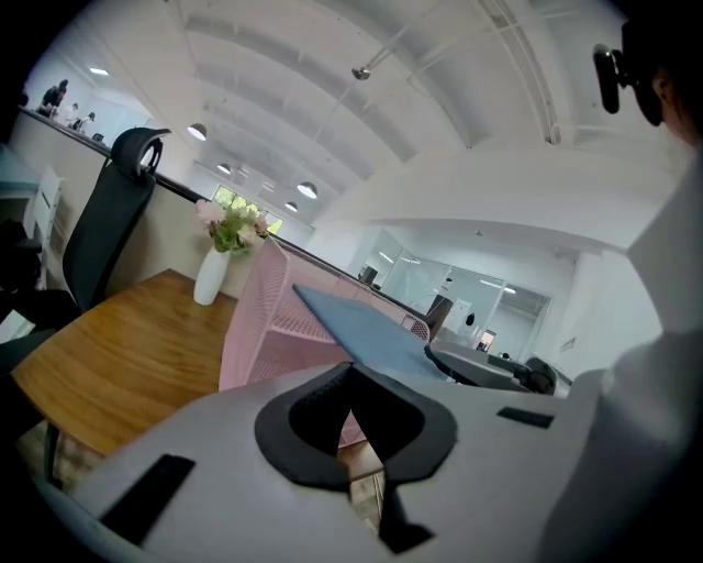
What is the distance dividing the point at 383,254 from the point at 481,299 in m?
2.50

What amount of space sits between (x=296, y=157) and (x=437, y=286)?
5125mm

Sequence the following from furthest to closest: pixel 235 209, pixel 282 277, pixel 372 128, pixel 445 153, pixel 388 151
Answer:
pixel 388 151
pixel 372 128
pixel 445 153
pixel 235 209
pixel 282 277

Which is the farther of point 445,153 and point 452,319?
point 452,319

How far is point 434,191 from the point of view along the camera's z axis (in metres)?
2.04

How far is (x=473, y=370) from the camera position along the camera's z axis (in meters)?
0.11

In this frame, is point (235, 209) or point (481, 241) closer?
point (235, 209)

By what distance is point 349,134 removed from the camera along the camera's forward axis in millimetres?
2802

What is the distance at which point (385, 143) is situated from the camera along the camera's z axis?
8.938ft

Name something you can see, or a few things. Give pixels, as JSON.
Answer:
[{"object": "organizer", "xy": [258, 329]}, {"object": "notebook", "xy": [361, 329]}]

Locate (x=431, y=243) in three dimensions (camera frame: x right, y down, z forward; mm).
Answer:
(2042, -993, 4038)

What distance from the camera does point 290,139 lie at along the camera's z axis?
332.1cm

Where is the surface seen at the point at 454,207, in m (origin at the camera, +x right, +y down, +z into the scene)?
(1.205, -0.885, 1.700)

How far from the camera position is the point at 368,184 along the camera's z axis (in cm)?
383.7

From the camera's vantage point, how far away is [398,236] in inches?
173.96

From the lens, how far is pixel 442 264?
12.066ft

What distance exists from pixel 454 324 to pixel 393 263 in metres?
2.21

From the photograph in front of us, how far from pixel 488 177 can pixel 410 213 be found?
114.3cm
